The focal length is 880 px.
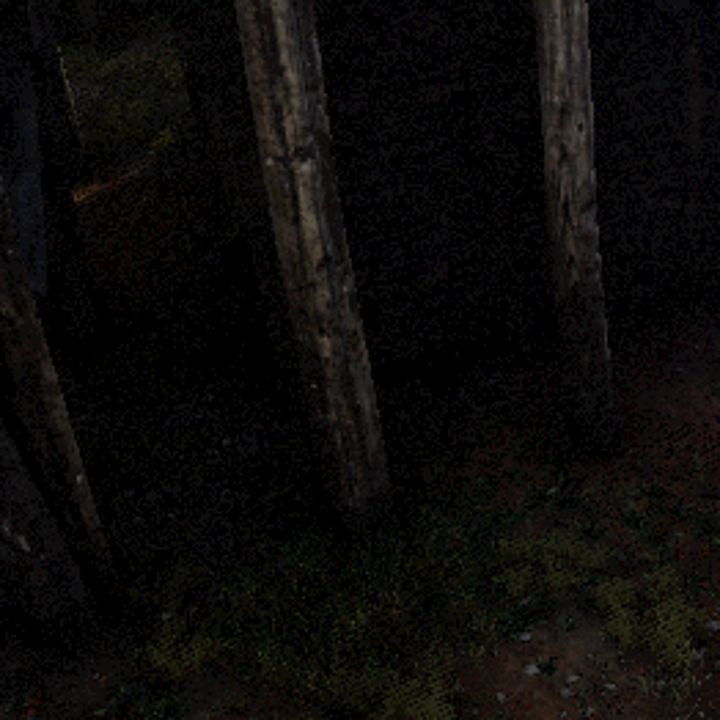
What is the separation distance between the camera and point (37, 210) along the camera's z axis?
25.8ft

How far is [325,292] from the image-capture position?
7.26 m

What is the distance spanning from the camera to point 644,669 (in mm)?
6138

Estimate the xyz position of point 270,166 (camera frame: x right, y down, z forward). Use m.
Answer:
(-0.62, -1.51, 6.94)

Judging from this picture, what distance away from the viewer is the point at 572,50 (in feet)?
23.0

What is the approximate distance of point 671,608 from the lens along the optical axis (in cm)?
655

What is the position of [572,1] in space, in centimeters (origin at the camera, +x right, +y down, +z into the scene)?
(177, -296, 686)

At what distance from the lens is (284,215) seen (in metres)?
7.04

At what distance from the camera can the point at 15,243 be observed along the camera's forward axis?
700 centimetres

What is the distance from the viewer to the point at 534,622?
6.79 m

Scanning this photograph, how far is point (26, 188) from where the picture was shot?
7.97m
